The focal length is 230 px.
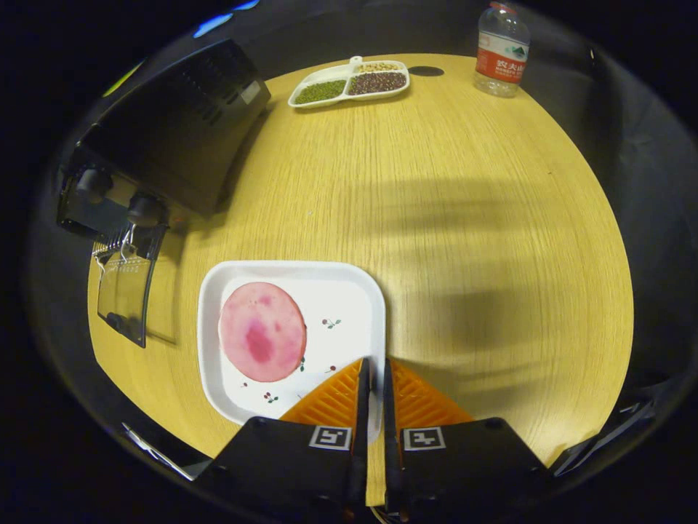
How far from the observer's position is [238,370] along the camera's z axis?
6.17 inches

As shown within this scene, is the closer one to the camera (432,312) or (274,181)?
(432,312)

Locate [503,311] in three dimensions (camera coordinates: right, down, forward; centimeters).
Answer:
(9.8, 3.7, 12.3)

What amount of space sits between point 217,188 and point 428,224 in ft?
0.68

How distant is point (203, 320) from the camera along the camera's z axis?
165 millimetres

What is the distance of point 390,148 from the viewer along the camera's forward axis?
0.582 feet

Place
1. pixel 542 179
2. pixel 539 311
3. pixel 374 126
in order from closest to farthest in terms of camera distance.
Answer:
pixel 539 311, pixel 542 179, pixel 374 126

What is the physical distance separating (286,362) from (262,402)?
5.3cm

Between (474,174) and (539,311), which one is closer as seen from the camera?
(539,311)

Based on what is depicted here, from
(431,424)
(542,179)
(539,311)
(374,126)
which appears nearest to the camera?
(431,424)

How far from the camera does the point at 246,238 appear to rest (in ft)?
0.62

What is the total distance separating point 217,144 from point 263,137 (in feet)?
0.24

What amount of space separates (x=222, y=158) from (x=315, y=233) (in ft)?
0.50

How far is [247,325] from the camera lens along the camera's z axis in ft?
0.53

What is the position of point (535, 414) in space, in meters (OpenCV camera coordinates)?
(0.125, 0.126, 0.086)

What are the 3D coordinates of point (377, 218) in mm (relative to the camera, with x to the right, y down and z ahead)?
(20, -35, 161)

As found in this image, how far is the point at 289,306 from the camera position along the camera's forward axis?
0.517ft

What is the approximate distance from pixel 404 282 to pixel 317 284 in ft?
0.19

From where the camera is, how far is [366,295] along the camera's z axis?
0.486 ft

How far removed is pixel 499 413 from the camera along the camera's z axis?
0.10m

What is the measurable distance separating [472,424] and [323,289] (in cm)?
12.8

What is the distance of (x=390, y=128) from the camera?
187mm

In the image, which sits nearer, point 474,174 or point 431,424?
point 431,424
